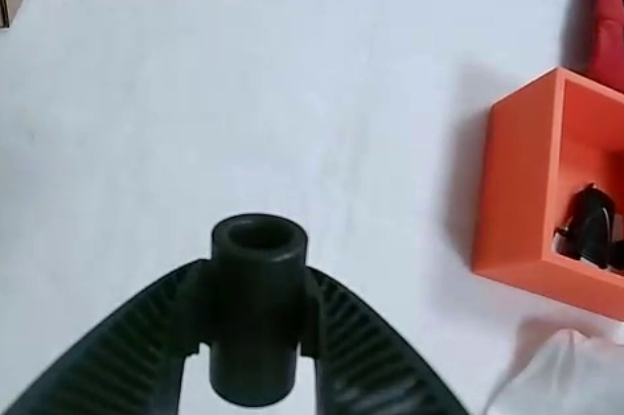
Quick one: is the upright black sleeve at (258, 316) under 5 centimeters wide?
yes
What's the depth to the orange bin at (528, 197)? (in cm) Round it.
about 28 centimeters
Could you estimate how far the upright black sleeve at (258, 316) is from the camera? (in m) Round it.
about 0.12 meters
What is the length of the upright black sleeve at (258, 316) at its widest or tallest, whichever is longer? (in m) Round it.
about 0.04 meters
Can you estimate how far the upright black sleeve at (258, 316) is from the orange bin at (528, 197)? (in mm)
about 204 millimeters
